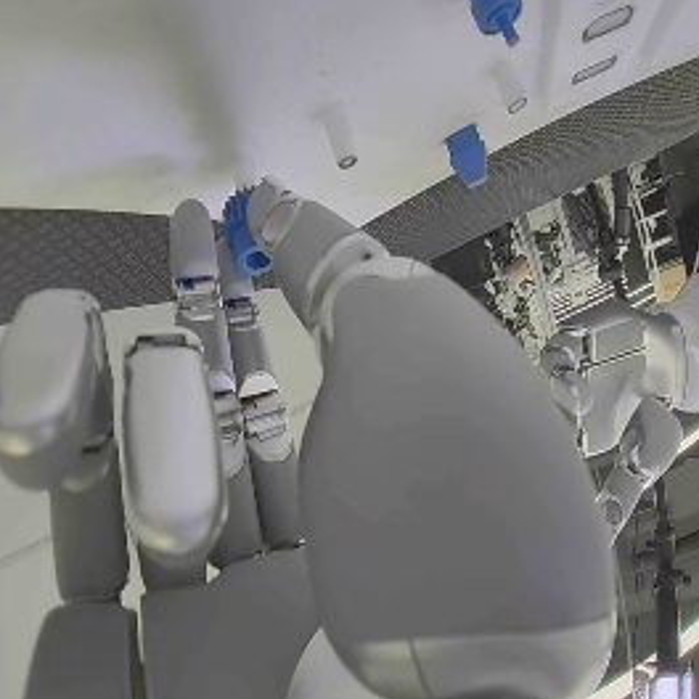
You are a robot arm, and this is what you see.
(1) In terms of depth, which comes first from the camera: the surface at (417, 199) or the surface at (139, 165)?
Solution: Between the surface at (417, 199) and the surface at (139, 165), the lens is nearest to the surface at (139, 165).
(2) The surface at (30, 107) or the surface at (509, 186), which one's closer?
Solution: Between the surface at (509, 186) and the surface at (30, 107), the one closer to the camera is the surface at (30, 107).
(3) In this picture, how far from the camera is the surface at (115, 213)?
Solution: The surface at (115, 213) sits 13.3 cm from the camera.
